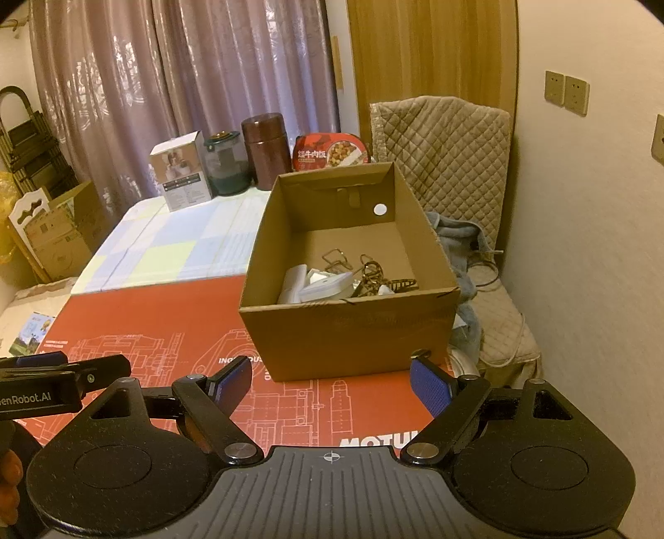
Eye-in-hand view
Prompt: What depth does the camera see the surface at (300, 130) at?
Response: roughly 152.6 cm

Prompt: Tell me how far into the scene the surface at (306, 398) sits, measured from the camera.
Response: roughly 35.4 cm

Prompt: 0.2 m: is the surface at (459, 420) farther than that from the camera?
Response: no

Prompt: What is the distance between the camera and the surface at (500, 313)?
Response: roughly 80.4 cm

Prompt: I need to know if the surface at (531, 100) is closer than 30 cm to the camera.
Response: no

